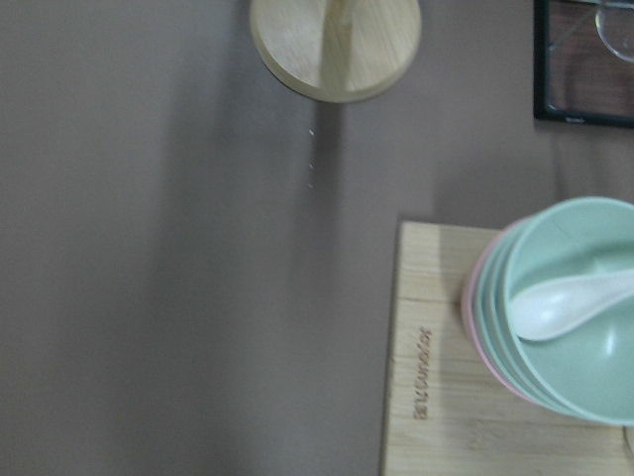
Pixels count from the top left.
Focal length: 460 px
Report the depth value at point (x=189, y=46).
about 38.5 centimetres
Where along the depth axis is point (x=217, y=59), counting from the camera?
about 38.5 centimetres
what's the real distance point (x=90, y=87) to point (x=200, y=167)
about 11.2 centimetres
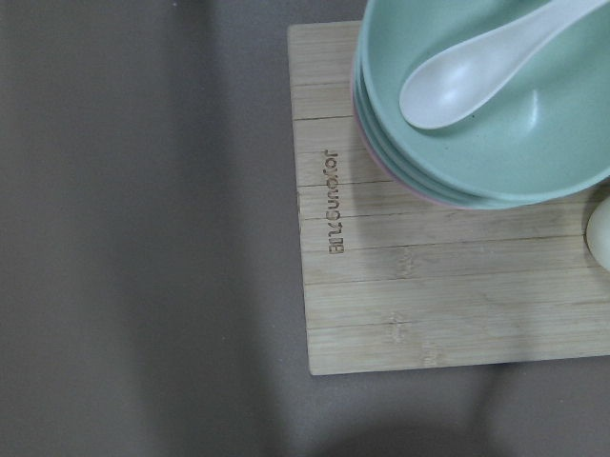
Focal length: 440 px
Report the depth value at point (x=410, y=367).
about 30.3 centimetres
Where along the depth axis is point (x=176, y=170), counting from the camera?
about 30.6 centimetres
what's the real distance point (x=249, y=109) to point (x=453, y=325)
about 20.3 centimetres
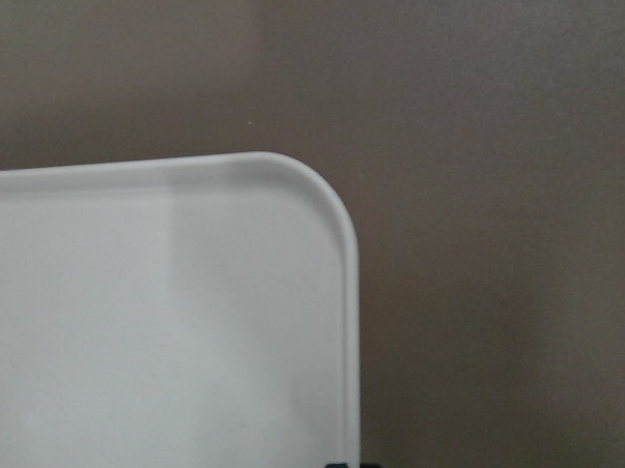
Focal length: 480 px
Report the depth value at point (x=549, y=104).
about 20.1 centimetres
Where along the depth axis is point (x=133, y=199), counting from the camera?
about 22.9 centimetres
what's the real distance point (x=549, y=104) to point (x=138, y=187)
about 18.8 centimetres
